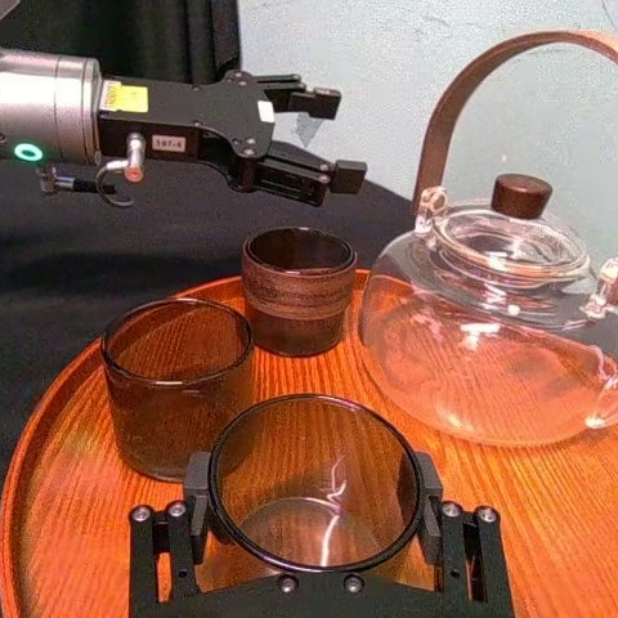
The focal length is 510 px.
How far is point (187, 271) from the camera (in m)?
0.42
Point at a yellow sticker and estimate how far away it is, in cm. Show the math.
Position in the image: (129, 97)
Edges: (102, 95), (149, 99)
Size in the image = √((149 - 102)² + (99 - 95)²) = 47 px
Real size ≈ 2.5 cm
Distance from the camera = focal length · real size / size in the image = 510 · 2.5 / 47 = 27.1 cm
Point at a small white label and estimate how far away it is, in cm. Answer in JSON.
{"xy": [164, 144], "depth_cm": 29.2}
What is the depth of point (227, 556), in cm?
15.5
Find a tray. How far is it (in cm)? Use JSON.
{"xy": [599, 516], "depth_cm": 22.9}
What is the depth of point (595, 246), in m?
0.44
